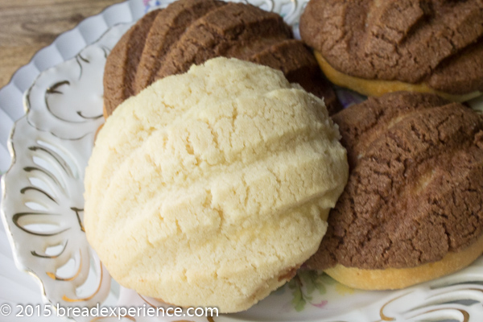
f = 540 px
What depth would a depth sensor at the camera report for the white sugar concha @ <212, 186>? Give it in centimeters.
19.7

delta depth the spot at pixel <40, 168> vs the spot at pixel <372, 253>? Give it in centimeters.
6.8

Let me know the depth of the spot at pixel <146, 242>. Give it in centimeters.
20.1

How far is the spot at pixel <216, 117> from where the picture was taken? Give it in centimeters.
20.3

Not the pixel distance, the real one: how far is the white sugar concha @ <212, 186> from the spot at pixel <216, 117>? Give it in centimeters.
2.6

